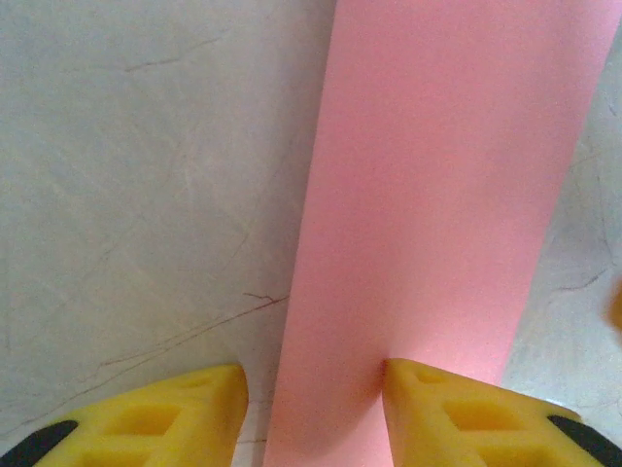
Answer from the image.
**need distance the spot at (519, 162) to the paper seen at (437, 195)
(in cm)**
About 2.9 centimetres.

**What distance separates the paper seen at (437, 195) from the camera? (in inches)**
3.5 inches, roughly.

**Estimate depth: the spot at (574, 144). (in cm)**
That's 11.1 centimetres.

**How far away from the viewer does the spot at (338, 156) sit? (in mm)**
Somewhere near 78 millimetres.

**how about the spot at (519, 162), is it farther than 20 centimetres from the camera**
nope

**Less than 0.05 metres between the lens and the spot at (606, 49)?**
nope

